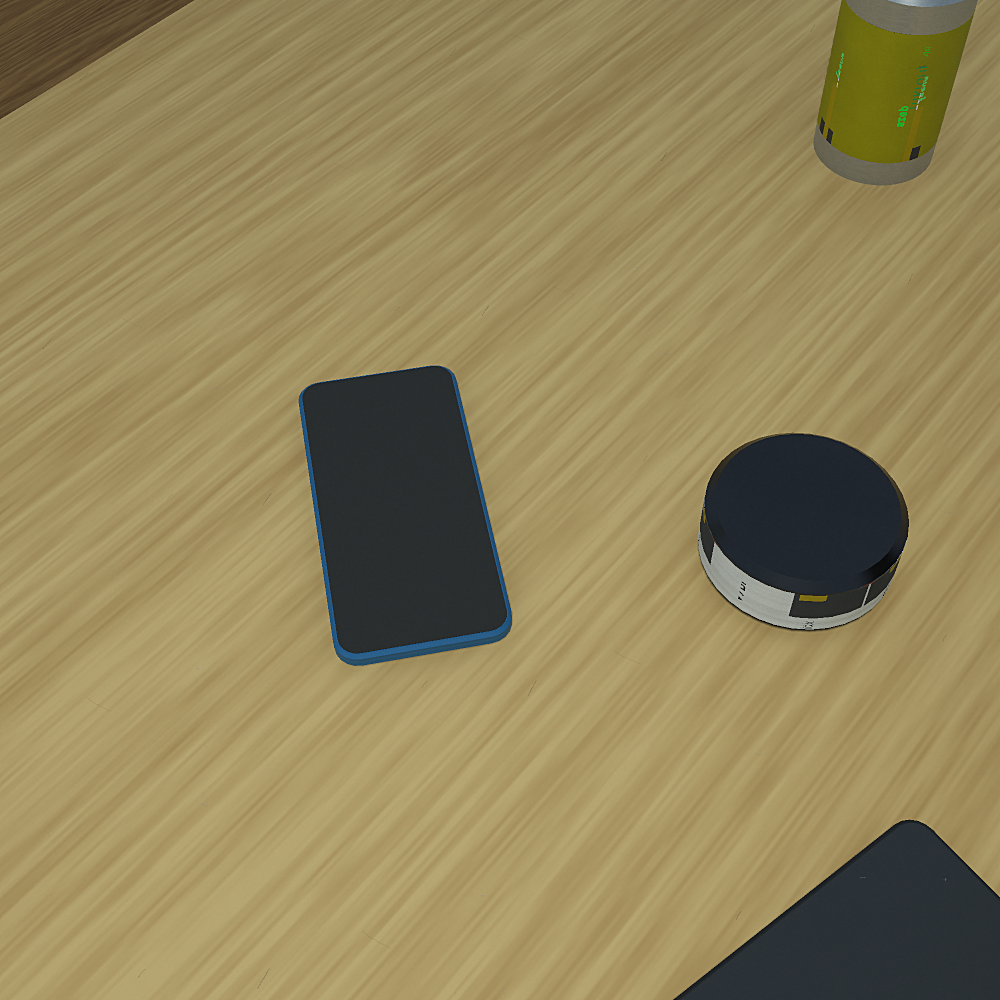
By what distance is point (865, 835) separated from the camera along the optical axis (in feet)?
1.76

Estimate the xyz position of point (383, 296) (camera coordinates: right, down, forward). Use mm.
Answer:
(-59, -103, 717)

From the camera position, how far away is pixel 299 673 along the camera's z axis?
1.915ft

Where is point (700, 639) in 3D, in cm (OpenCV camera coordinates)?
(8.4, 5.8, 59.1)

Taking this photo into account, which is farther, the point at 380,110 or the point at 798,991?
the point at 380,110

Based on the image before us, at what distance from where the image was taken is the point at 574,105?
81.0 centimetres

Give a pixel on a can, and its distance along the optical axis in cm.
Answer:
(802, 531), 58.2 cm

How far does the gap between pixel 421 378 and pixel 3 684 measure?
232 millimetres

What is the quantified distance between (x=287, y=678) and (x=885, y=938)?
0.25 m

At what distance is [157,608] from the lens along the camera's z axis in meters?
0.60

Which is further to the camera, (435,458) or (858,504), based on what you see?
(435,458)

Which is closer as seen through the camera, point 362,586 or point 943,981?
point 943,981

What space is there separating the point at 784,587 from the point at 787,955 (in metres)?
0.14

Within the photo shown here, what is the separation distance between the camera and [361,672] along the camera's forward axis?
58.4 centimetres

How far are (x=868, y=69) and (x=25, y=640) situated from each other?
489 mm

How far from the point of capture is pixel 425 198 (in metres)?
0.76

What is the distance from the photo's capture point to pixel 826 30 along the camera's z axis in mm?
851

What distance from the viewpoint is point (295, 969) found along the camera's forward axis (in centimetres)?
50.9
